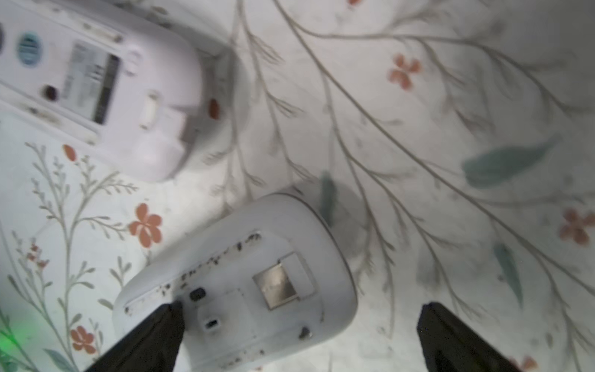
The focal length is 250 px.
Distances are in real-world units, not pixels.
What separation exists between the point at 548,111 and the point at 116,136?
0.16 meters

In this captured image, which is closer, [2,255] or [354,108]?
[354,108]

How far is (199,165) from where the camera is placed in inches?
4.45

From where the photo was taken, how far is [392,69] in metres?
0.10

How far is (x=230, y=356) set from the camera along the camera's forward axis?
0.316 ft

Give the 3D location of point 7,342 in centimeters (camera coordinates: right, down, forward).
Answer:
(-16.9, 8.5, 15.0)

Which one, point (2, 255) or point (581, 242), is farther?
point (2, 255)

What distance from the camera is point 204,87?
89 mm

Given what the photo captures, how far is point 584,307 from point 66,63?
8.45 inches

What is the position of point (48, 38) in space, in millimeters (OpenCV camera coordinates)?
(-89, -49, 87)

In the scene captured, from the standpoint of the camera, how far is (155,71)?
0.08 metres

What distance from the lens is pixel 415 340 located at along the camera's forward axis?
113 millimetres

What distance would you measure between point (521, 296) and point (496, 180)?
4.7 centimetres

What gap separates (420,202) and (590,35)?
0.255 feet

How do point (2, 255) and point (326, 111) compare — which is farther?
point (2, 255)

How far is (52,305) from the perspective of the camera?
0.459ft

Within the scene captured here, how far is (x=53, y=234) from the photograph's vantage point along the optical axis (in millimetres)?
132

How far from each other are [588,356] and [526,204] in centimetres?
6.5

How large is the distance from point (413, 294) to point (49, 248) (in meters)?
0.18

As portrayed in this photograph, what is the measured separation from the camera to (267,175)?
110 mm

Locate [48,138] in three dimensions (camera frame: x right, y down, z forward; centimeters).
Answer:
(-12.3, -2.2, 12.3)
